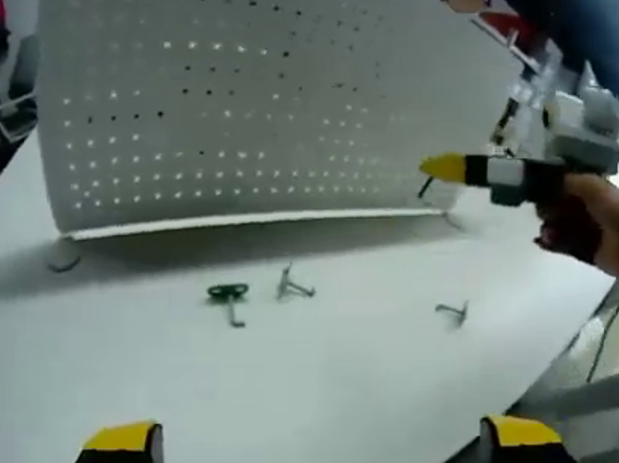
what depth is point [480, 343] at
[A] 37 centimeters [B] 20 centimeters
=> A
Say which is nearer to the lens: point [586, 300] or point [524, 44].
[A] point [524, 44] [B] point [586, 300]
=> B
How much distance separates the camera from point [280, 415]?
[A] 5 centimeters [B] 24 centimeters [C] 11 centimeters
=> B
